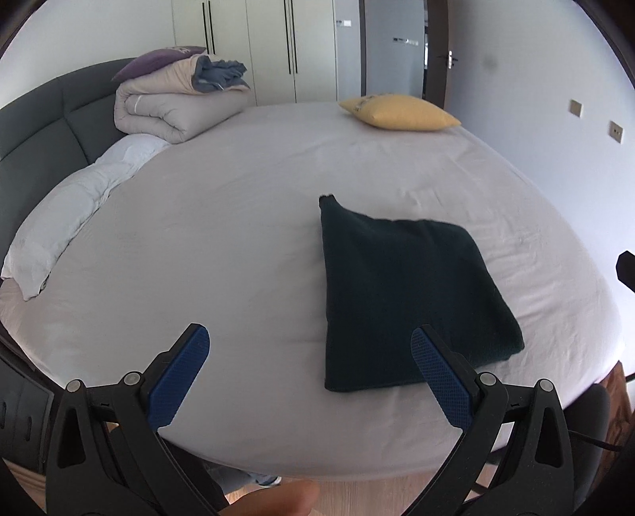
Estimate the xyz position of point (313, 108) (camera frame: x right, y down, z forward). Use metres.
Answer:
(0.014, -0.833, 1.213)

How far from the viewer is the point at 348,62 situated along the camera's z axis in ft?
6.776

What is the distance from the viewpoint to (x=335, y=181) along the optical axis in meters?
0.552

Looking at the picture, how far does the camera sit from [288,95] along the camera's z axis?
197.0cm

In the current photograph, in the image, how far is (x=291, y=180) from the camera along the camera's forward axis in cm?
56.9

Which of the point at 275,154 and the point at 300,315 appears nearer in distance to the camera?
the point at 300,315

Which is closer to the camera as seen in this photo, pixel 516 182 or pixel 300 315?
pixel 300 315

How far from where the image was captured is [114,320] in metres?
0.305

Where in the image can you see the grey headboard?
(44, 119)

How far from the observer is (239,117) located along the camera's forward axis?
120.1 cm

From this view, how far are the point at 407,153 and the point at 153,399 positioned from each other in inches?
30.88

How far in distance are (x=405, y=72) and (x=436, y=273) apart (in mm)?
4103

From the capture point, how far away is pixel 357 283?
0.994ft

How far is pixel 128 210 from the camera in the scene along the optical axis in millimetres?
556

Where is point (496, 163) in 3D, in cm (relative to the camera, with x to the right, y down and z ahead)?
(62.3, -31.0, 60.9)

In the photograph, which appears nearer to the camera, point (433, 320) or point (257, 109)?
point (433, 320)

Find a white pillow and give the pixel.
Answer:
(68, 222)

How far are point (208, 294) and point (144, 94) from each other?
119.9 cm

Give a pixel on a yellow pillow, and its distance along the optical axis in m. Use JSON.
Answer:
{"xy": [397, 113], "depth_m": 0.727}

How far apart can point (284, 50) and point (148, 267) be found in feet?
7.308

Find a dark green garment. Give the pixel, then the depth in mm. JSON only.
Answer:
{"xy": [405, 294], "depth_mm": 292}
